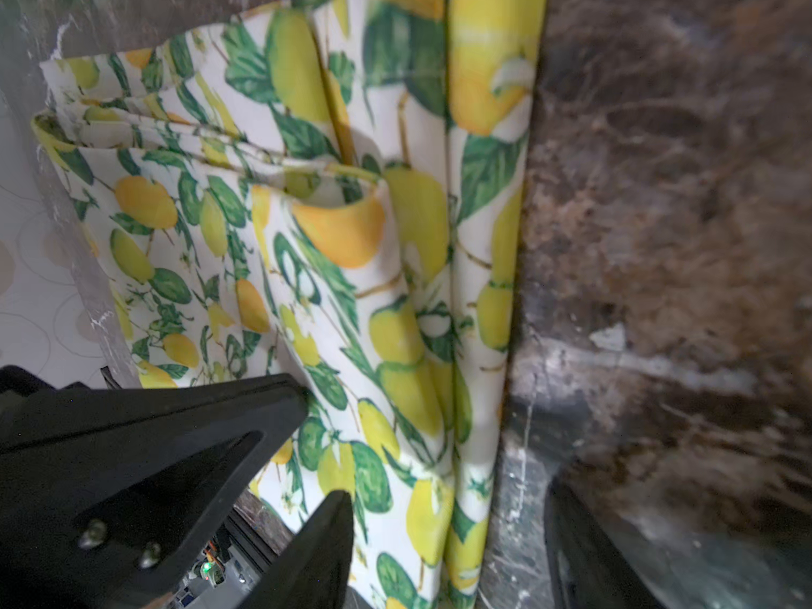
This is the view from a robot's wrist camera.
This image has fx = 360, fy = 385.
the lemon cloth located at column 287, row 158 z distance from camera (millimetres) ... 95
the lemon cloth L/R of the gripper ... left
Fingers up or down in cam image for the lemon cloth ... up
